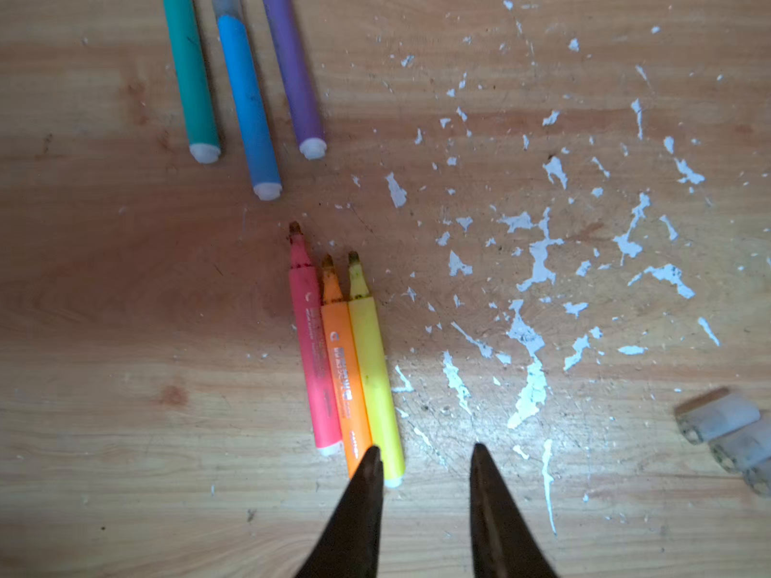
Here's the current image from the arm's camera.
Input: Is the gripper going to be short of the pink pen even after moving 30 millimetres in the direction it points? Yes or no?
Output: Yes
Input: is the pink pen on the gripper's right side
Yes or no?
Output: No
